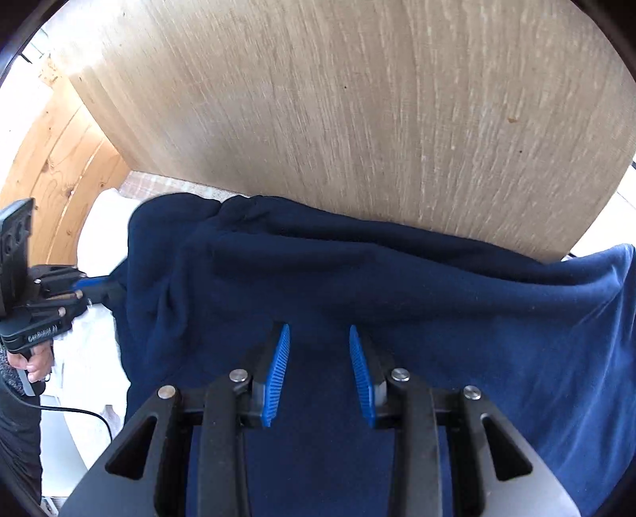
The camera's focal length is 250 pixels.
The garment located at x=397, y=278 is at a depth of 12 centimetres.
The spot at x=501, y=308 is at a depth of 11 centimetres.
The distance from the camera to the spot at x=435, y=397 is 7 centimetres.
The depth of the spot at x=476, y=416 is 5 centimetres.
